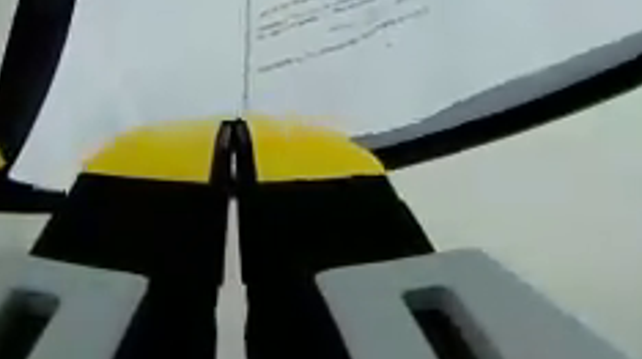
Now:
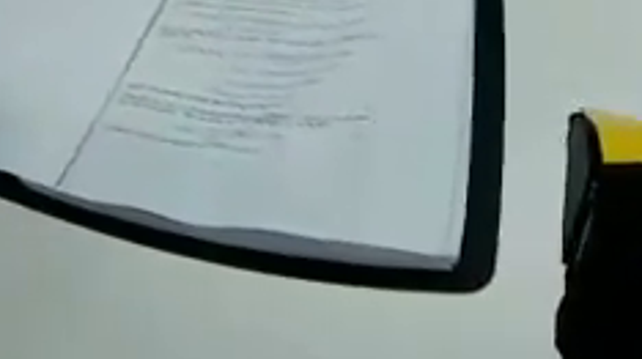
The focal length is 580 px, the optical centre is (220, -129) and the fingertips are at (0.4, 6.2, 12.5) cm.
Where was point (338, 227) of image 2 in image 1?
[564, 43]
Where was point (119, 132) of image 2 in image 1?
[276, 69]
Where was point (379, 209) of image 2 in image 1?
out of view
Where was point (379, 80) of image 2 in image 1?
out of view
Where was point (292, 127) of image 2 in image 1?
out of view
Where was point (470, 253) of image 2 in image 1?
out of view
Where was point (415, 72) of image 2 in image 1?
out of view
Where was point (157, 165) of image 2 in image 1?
[332, 81]
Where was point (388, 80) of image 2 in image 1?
out of view
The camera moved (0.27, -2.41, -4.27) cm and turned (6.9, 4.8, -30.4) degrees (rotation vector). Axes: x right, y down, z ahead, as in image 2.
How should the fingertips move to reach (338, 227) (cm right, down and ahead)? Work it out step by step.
In image 1: (564, 43)
Lens distortion: too large to triangulate
Depth ~ 19.4 cm
Right of the camera ~ 4.6 cm
Down from the camera ~ 14.0 cm
From the fingertips = (right, down, depth) - fingertips = (4.6, 14.0, 19.4) - (0.4, 6.2, 12.5) = (4.2, 7.8, 6.9) cm
Is that point where the fingertips would close? no
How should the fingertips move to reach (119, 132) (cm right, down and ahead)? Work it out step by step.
In image 1: (276, 69)
Lens distortion: too large to triangulate
Depth ~ 26.8 cm
Right of the camera ~ -5.1 cm
Down from the camera ~ 13.2 cm
From the fingertips = (right, down, depth) - fingertips = (-5.1, 13.2, 26.8) - (0.4, 6.2, 12.5) = (-5.5, 7.0, 14.3) cm
Is that point where the fingertips would close? no
